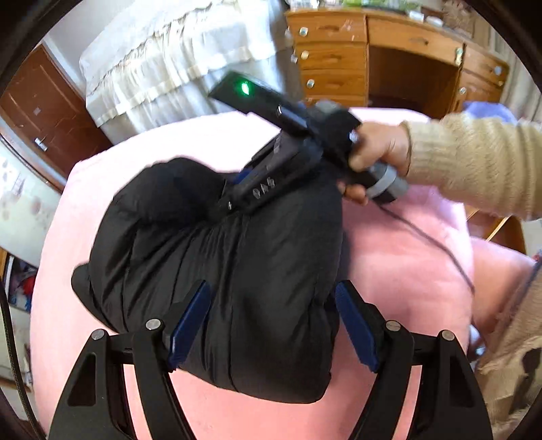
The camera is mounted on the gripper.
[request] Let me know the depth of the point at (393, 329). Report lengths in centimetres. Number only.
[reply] 7
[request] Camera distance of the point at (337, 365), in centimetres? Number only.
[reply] 18
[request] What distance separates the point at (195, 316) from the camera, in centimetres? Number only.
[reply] 9
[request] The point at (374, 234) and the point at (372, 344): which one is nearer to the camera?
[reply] point at (372, 344)
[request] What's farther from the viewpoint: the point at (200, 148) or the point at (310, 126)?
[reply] point at (200, 148)
